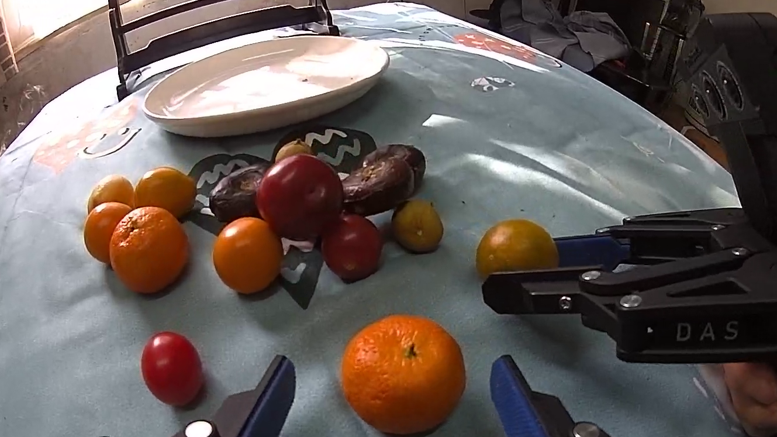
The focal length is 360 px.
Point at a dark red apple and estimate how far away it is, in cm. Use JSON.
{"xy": [299, 198], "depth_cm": 14.6}
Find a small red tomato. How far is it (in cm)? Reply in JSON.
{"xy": [172, 370], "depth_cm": 11.6}
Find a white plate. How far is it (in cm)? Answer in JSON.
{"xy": [279, 82], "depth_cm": 33.9}
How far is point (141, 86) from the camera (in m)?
0.39
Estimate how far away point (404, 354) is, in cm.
11.5
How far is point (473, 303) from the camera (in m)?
0.17
